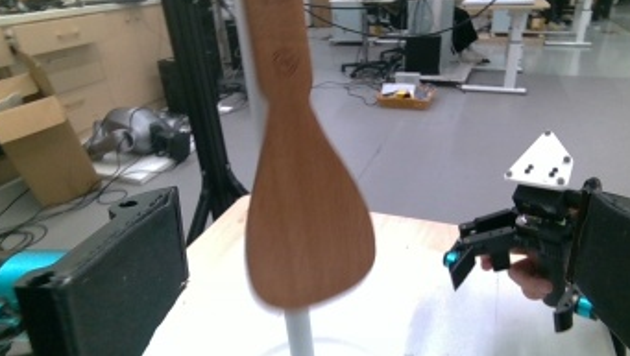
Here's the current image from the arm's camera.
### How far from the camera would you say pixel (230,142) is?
258 centimetres

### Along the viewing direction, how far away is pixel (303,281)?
22 centimetres

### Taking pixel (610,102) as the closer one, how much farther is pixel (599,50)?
145 centimetres

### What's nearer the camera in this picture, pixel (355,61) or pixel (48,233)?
Pixel (48,233)

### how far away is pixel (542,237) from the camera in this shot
35 centimetres

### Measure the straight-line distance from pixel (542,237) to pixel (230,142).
237 centimetres

